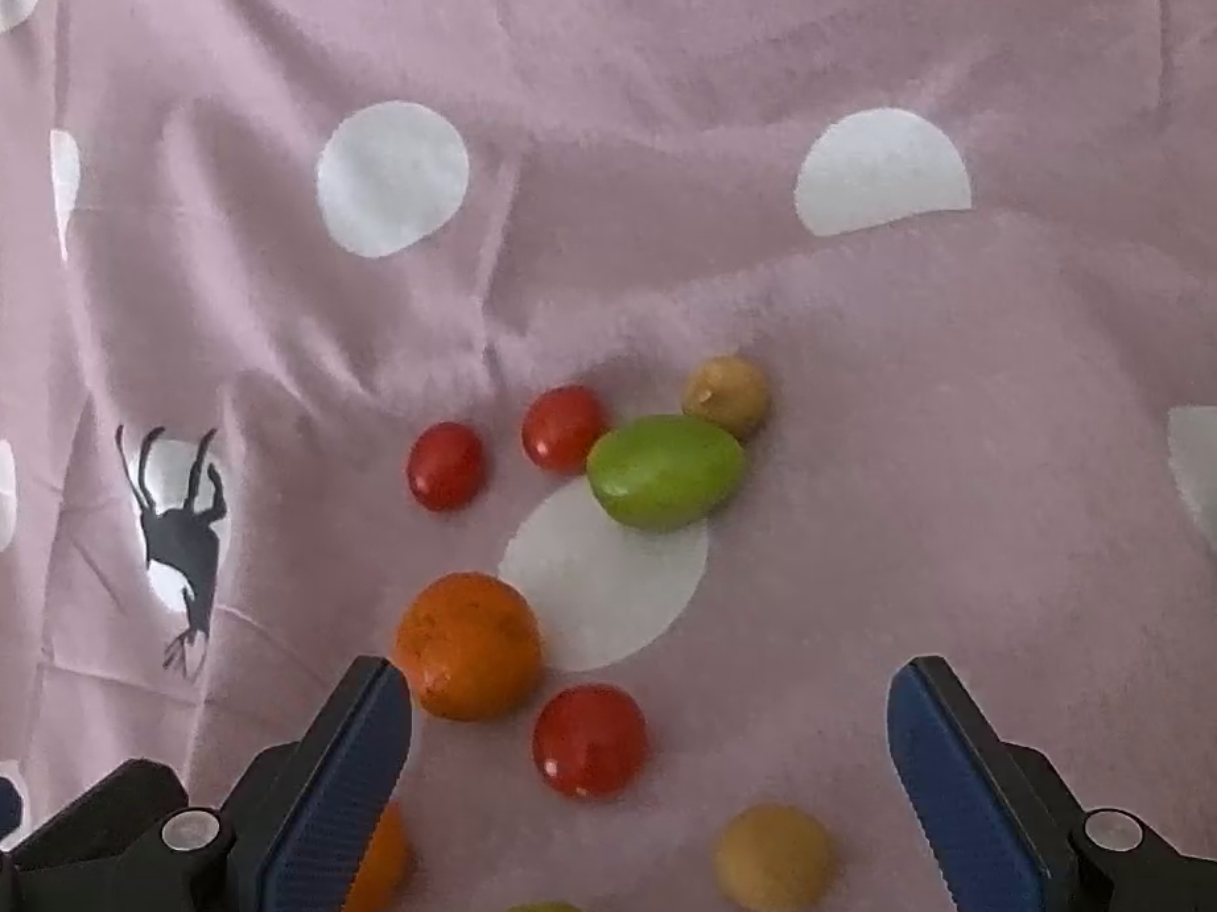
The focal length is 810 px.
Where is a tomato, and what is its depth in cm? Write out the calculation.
Position in the image: (592, 741)
Endpoints: (531, 743), (650, 743)
Apparent size = 650 - 531 = 119 px
Real size ≈ 3.0 cm
Depth = focal length · real size / apparent size = 810 · 3.0 / 119 = 20.4 cm
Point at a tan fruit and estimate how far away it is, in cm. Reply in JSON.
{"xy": [774, 859], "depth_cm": 15.5}
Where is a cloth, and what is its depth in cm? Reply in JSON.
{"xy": [787, 12], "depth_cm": 26.0}
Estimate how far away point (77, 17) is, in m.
0.292
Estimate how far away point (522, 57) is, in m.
0.291
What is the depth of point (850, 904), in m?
0.160
